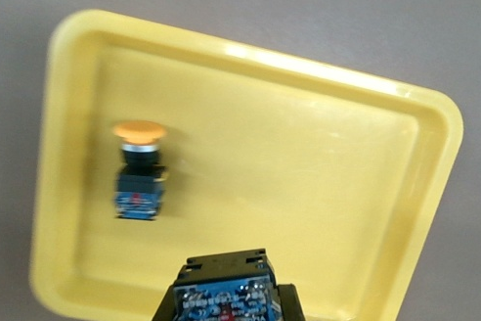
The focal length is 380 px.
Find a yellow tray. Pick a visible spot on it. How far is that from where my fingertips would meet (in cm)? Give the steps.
Where the fingertips would meet: at (232, 303), depth ~ 16.4 cm
Yellow tray: at (317, 163), depth ~ 34.0 cm
Ahead = object depth - fingertip depth = 34.0 - 16.4 = 17.6 cm
Right of the fingertips ~ 6.4 cm
Down from the fingertips ~ -6.2 cm
Straight-line distance = sqrt(ahead**2 + right**2 + down**2) = sqrt(17.6**2 + 6.4**2 + (-6.2)**2) = 19.7 cm
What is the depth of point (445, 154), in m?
0.318
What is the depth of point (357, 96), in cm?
31.7
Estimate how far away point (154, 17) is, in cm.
30.2
